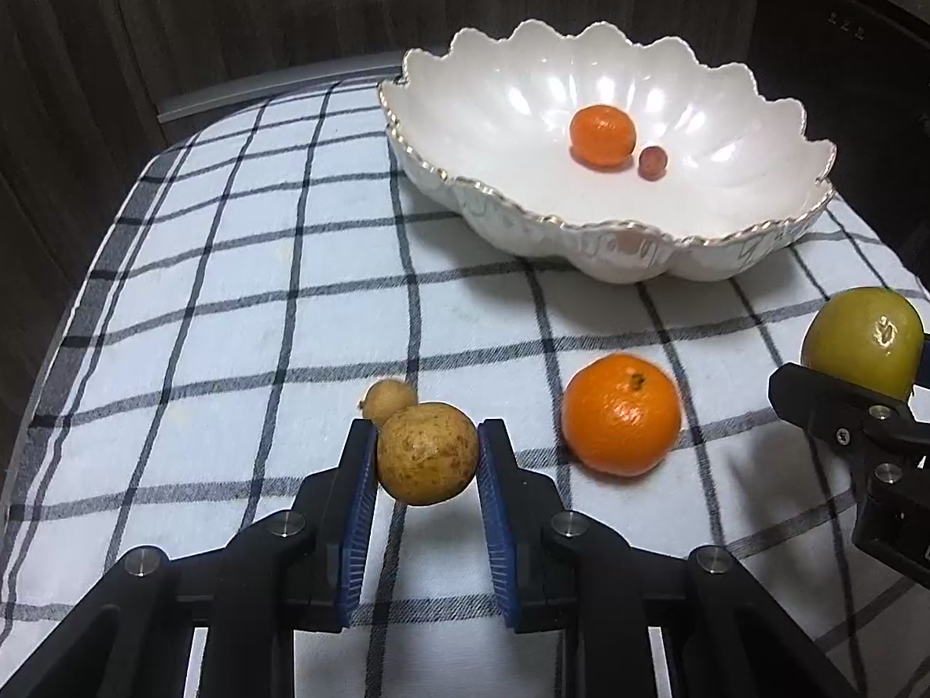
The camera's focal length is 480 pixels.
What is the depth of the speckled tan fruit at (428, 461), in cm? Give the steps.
Actual span ≈ 2.5 cm
Edges: (428, 402), (428, 505)
Apparent span = 505 - 402 = 103 px
Distance from the camera = focal length · actual span / apparent span = 480 · 2.5 / 103 = 11.7 cm
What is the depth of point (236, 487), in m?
0.177
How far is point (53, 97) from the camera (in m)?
0.566
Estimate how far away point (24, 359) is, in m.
0.684
